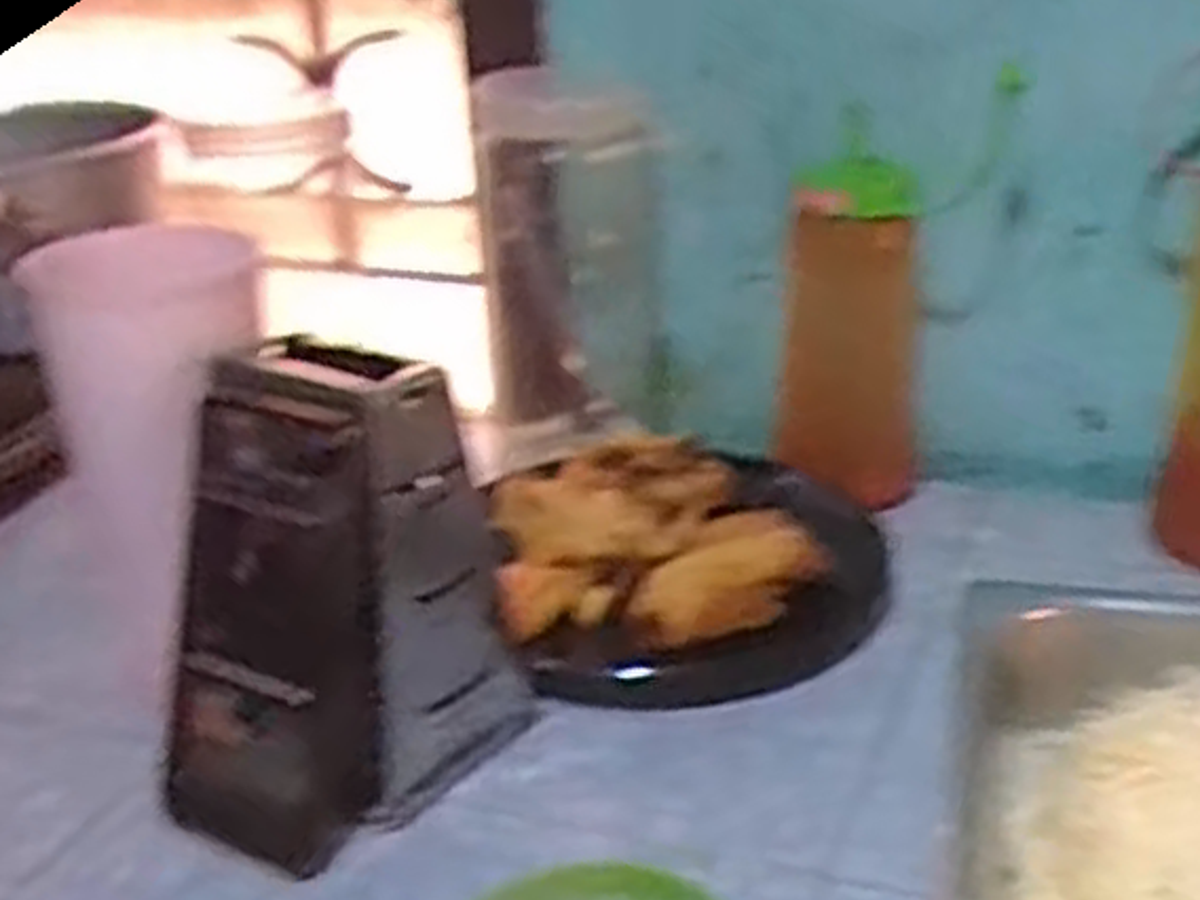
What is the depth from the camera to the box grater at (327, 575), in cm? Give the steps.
Opposite edges: (306, 339), (306, 878)
Physical size across the view ≈ 20.5 cm
Size in the image = 878 − 339 = 539 px
Focal length ≈ 1470 px
Depth = focal length × physical size / size in the image = 1470 × 20.5 / 539 = 55.9 cm
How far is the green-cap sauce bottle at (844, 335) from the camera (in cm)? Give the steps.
Opposite edges: (859, 111), (859, 502)
Physical size across the view ≈ 20.2 cm
Size in the image = 502 − 111 = 391 px
Depth = focal length × physical size / size in the image = 1470 × 20.2 / 391 = 75.9 cm
